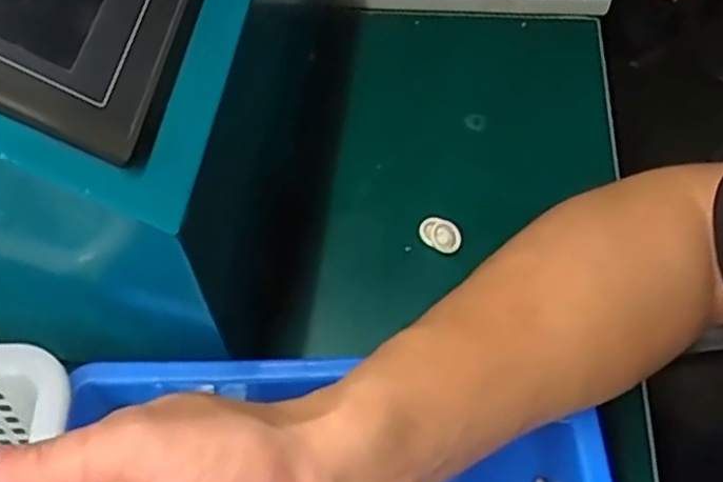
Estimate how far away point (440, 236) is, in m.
0.429
